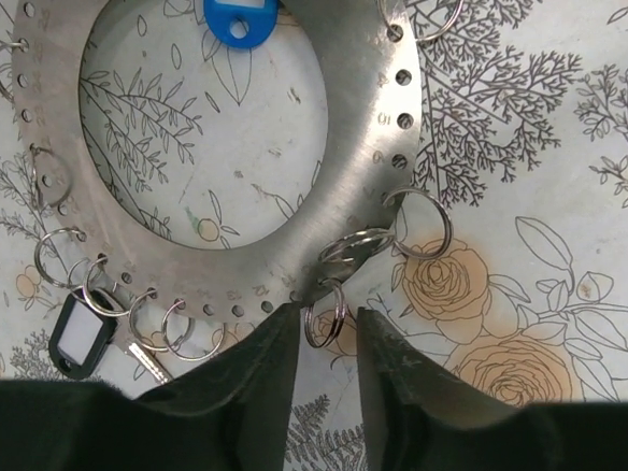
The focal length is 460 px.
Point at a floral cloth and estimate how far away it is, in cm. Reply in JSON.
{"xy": [599, 296], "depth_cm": 13.1}
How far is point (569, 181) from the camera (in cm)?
12.6
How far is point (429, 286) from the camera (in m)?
0.145
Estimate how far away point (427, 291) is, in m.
0.145
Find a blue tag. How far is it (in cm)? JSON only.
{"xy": [257, 22], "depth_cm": 13.7}
